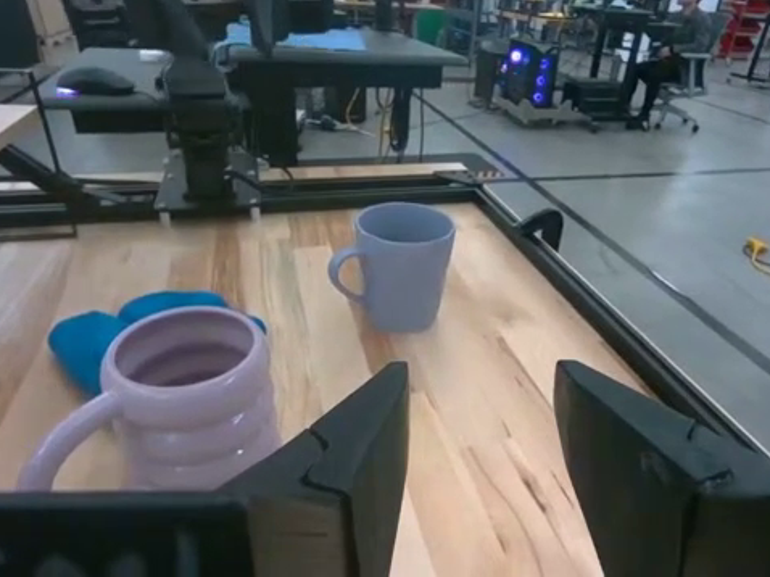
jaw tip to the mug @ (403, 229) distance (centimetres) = 40
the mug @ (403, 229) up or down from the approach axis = down
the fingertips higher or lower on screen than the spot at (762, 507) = higher
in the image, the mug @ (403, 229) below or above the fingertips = above
